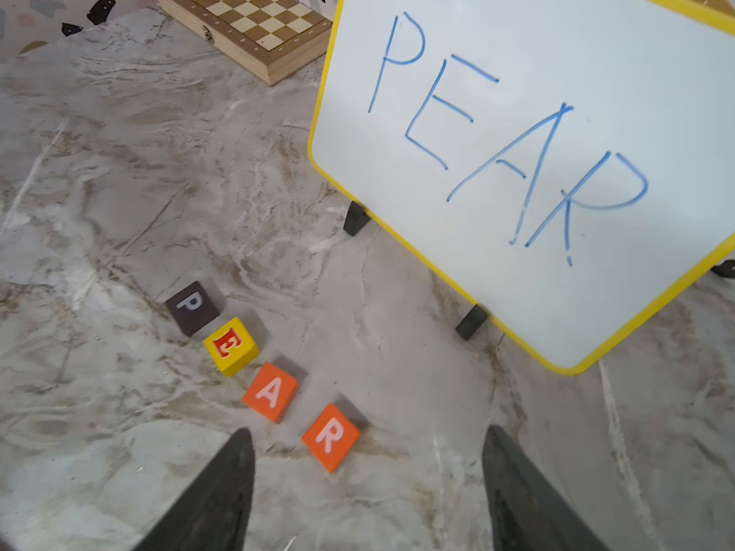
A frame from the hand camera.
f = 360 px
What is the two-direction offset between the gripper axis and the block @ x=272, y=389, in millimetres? It's 71 millimetres to the left and 115 millimetres down.
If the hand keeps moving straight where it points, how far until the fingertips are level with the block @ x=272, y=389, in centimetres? Around 12.3 centimetres to go.
